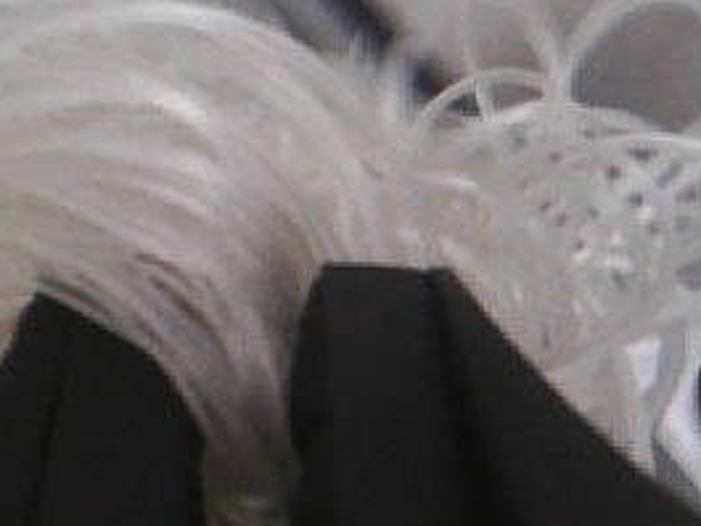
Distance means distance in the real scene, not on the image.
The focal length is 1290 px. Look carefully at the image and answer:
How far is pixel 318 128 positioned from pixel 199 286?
0.037 meters

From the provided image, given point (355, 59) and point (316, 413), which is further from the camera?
point (355, 59)

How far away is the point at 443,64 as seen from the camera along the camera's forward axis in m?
0.266

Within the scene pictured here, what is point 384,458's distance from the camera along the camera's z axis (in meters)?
0.095

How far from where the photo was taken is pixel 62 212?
0.427 ft

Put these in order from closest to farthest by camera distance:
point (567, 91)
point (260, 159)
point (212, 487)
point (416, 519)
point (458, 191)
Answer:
1. point (416, 519)
2. point (212, 487)
3. point (260, 159)
4. point (458, 191)
5. point (567, 91)

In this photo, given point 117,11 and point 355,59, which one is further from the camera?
point 355,59

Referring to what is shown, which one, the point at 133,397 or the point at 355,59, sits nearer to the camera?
the point at 133,397

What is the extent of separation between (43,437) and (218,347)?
3.1cm

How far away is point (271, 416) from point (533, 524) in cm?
4.2

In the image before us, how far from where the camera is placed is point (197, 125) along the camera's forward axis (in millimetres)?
141

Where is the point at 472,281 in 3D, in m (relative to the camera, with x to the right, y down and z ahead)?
(0.016, 0.002, 0.179)

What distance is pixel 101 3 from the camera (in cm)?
15.8

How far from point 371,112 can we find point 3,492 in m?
0.091

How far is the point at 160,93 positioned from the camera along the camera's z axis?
0.470 feet

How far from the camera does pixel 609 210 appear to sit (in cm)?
25.0

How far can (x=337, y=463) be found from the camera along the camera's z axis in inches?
3.68

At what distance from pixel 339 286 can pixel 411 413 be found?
19 mm

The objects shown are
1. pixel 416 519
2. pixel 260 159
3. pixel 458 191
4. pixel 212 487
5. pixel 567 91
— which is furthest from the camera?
pixel 567 91

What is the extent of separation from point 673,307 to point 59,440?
7.35 inches

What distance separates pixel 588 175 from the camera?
9.79 inches

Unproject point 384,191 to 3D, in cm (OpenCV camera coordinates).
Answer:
(0.4, -0.9, 15.7)

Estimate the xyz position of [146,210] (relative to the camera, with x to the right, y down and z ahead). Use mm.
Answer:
(-20, -5, 129)
